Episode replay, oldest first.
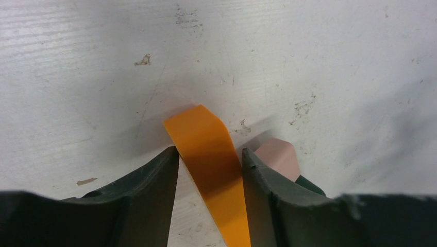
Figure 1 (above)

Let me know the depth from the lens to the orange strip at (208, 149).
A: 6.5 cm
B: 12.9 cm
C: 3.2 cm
B: 12.9 cm
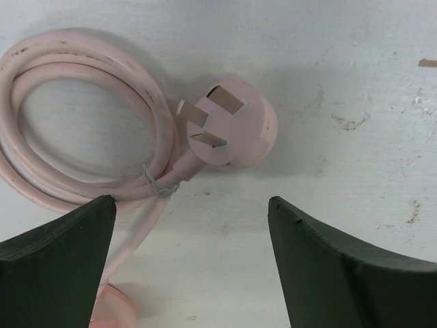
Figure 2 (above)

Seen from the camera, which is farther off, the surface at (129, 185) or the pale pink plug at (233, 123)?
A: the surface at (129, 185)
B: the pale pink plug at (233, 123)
A: the surface at (129, 185)
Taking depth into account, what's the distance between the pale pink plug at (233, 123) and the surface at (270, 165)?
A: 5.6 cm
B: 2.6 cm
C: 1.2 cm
A: 5.6 cm
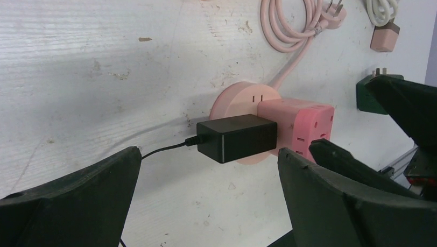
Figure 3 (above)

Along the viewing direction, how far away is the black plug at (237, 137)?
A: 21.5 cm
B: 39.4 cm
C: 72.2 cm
A: 21.5 cm
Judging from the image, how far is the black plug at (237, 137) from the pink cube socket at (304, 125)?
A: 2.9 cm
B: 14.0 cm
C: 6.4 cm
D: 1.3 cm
C: 6.4 cm
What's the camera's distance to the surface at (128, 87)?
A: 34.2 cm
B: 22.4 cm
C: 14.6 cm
B: 22.4 cm
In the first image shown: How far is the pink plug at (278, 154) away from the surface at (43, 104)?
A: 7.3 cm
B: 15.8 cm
B: 15.8 cm
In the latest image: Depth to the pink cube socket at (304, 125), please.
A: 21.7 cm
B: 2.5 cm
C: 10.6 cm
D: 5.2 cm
A: 21.7 cm
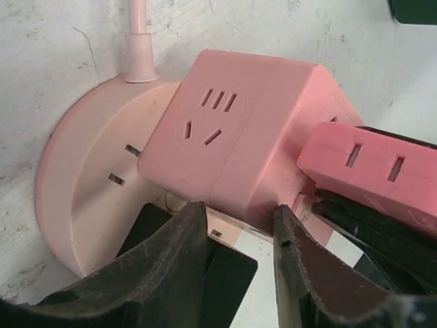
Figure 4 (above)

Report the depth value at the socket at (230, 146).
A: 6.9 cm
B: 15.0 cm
B: 15.0 cm
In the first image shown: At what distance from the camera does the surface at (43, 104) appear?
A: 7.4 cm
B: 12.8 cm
B: 12.8 cm
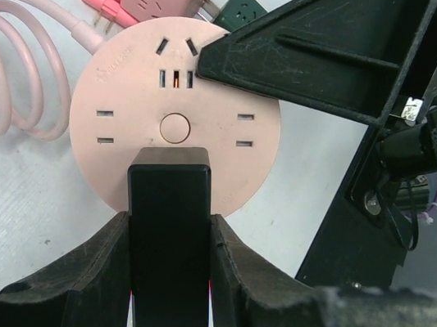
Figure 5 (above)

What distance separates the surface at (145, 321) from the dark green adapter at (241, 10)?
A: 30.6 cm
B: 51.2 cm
A: 30.6 cm
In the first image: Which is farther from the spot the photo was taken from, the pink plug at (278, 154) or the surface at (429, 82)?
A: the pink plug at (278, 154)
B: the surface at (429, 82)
B: the surface at (429, 82)
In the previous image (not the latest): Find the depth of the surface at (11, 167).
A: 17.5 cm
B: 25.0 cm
A: 17.5 cm
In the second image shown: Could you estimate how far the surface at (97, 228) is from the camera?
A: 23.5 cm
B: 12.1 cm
B: 12.1 cm
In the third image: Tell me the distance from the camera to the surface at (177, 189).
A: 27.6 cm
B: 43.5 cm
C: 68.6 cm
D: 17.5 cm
A: 27.6 cm
